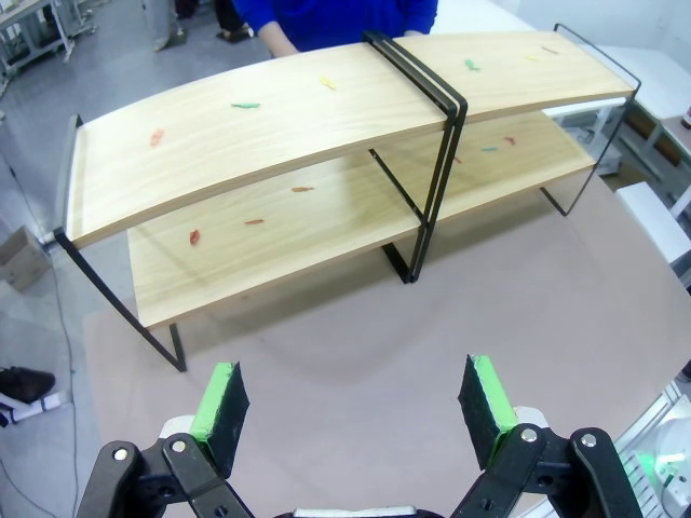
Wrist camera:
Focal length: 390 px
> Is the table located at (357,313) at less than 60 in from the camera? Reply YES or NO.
YES
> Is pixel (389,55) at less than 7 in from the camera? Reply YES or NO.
NO
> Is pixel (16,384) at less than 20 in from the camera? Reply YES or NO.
NO
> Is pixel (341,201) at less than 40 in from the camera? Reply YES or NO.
YES
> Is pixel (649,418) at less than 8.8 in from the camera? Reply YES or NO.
NO
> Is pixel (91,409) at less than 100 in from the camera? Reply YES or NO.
YES
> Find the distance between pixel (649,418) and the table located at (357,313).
Approximately 23 in
